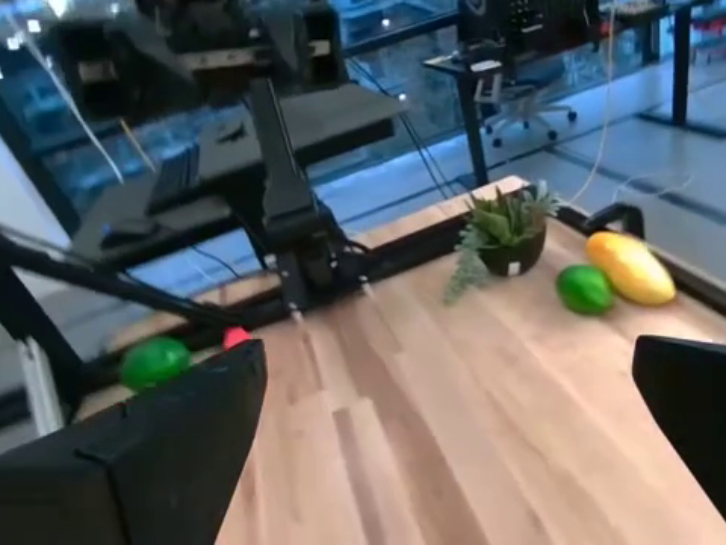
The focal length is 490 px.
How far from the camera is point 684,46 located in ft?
8.944

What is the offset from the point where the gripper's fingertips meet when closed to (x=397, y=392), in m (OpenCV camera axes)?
(0.017, 0.110, 0.416)

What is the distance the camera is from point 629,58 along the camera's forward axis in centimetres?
369.1

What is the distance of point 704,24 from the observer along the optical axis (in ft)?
11.724

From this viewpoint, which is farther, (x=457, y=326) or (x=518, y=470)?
(x=457, y=326)

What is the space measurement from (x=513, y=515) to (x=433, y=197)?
2.795 meters

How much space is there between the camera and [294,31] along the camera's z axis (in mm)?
368

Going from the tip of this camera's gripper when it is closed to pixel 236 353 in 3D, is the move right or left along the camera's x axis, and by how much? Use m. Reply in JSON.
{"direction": "left", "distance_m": 0.045}

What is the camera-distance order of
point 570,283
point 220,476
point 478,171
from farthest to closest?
1. point 478,171
2. point 570,283
3. point 220,476

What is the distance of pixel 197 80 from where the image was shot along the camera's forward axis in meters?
0.345

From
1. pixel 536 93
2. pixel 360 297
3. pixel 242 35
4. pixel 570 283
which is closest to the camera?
pixel 242 35

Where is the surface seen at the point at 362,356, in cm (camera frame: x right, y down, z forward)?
(0.1, 10.1, 59.4)

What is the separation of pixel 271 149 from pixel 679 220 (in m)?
2.131

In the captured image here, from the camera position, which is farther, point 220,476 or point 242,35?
point 242,35

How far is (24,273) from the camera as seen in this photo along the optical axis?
635 millimetres

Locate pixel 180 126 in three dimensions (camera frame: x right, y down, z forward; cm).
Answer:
(-122.7, -99.1, 343.0)

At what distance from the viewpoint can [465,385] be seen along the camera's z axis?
19.80 inches

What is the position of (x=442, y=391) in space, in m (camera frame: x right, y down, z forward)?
(0.083, 0.124, 0.505)

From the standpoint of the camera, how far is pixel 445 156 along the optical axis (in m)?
3.605

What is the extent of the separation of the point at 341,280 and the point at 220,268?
1.495 ft

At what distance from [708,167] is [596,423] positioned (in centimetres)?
268.2

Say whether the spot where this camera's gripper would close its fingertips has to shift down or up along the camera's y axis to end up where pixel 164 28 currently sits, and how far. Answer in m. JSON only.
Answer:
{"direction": "up", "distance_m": 0.179}

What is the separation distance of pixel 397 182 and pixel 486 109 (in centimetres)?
85.3

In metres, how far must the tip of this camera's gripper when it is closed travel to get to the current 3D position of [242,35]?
0.328

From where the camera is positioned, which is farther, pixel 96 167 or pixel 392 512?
pixel 96 167

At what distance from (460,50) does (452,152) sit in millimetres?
1084

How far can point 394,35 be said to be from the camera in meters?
3.349
